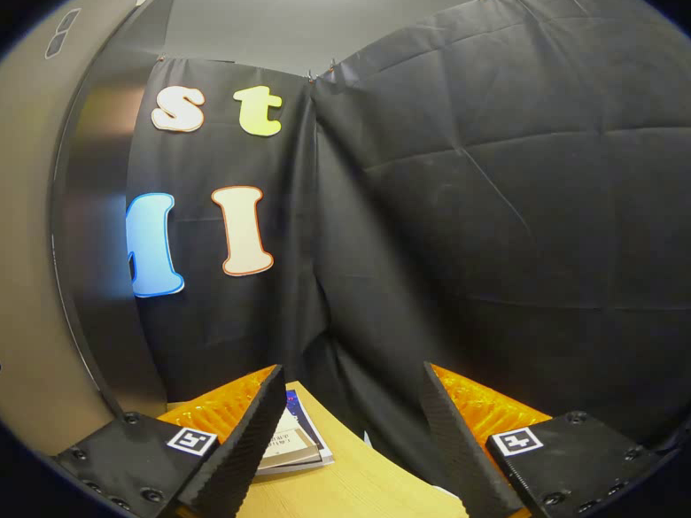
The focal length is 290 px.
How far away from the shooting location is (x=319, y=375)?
3.189ft

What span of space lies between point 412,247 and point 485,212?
0.227 metres

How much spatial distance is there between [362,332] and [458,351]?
312mm

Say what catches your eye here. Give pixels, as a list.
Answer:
- light wooden tabletop (353, 509)

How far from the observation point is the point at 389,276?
78.2 centimetres

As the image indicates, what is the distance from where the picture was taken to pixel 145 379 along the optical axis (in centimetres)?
41.0

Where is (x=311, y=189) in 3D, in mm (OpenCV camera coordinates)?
(-126, -286, 997)

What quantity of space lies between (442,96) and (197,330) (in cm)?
99.6

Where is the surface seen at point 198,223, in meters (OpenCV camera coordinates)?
(-0.437, -0.116, 0.753)

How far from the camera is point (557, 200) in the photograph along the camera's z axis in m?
0.419

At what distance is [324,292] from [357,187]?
1.358ft

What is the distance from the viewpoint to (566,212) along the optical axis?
0.409 meters

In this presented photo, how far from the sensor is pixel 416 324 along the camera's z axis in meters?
0.731

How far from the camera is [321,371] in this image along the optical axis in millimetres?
973

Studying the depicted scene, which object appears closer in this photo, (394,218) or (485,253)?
(485,253)

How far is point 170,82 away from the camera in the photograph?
2.112 feet

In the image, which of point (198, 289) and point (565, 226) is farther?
point (198, 289)

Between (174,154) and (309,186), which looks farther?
(309,186)
